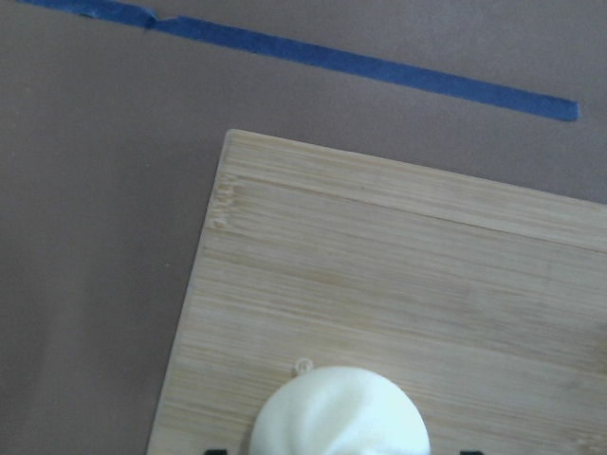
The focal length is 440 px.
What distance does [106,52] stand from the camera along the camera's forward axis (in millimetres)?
196

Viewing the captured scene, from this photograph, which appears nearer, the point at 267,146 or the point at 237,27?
the point at 267,146

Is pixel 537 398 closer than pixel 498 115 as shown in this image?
Yes

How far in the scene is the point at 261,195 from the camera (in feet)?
0.57

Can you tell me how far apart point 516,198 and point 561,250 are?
2.6 centimetres

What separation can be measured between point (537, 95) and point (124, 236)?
192mm

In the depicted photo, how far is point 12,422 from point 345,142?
180 mm

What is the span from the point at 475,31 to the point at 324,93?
7.5 centimetres

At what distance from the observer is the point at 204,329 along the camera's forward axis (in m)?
0.17

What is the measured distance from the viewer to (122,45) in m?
0.20

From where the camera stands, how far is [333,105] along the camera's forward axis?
0.19 m

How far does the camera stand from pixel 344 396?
5.54 inches

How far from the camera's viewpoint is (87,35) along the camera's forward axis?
7.77 inches

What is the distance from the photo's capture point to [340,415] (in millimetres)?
136

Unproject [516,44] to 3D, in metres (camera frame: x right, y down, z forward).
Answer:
(0.096, -0.083, 0.199)

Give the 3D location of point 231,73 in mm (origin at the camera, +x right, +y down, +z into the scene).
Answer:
(-32, -68, 196)

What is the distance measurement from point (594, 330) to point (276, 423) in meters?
0.12

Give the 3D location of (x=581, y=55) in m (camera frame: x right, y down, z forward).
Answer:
(0.126, -0.078, 0.199)

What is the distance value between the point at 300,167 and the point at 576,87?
13.2 cm

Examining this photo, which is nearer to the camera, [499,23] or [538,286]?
[538,286]

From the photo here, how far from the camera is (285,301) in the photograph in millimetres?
168
